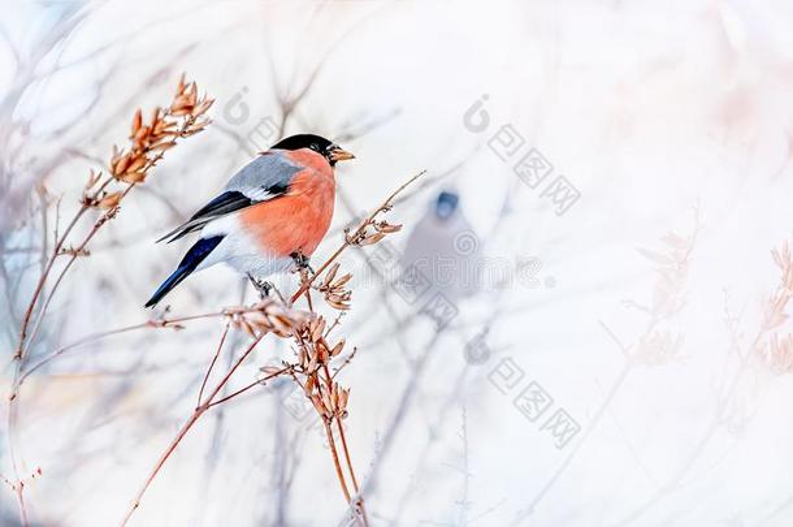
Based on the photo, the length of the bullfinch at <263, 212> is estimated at 150mm.
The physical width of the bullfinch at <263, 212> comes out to 66mm.
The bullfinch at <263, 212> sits 741mm from the camera.
